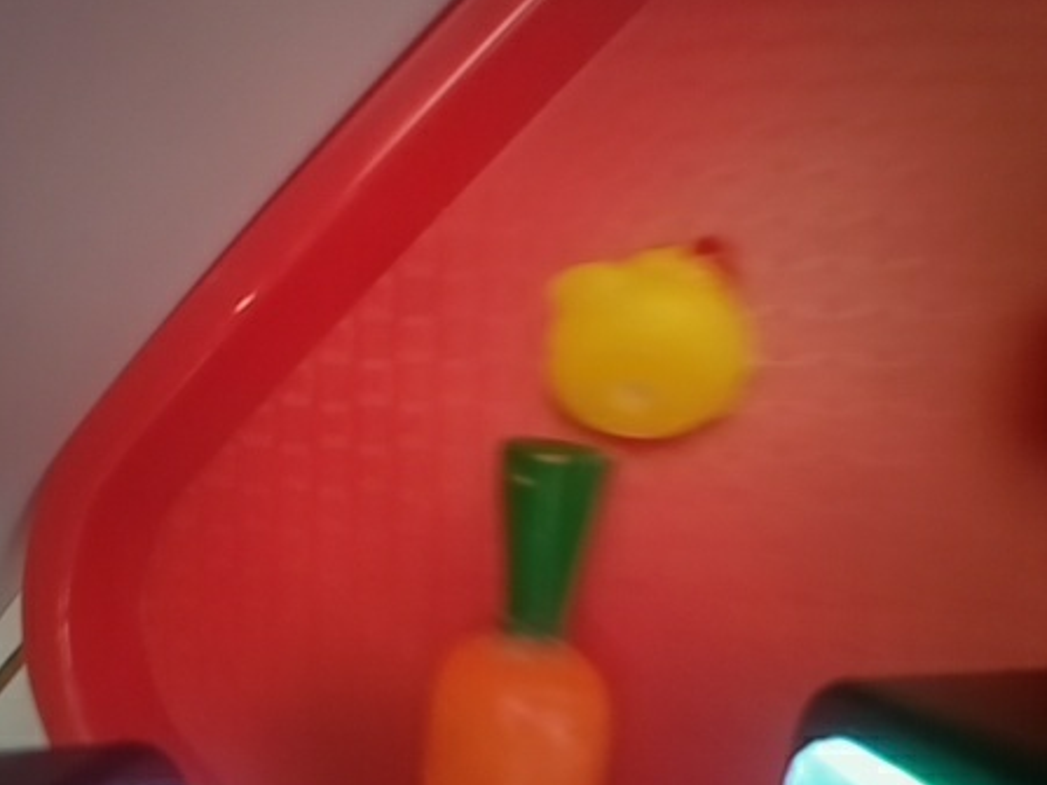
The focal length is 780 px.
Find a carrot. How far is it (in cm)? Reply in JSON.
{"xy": [523, 720], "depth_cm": 12.4}
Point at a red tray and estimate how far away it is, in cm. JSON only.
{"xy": [924, 120], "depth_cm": 12.7}
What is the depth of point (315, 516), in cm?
15.2
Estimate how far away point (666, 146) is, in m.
0.136
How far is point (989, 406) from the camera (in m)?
0.125
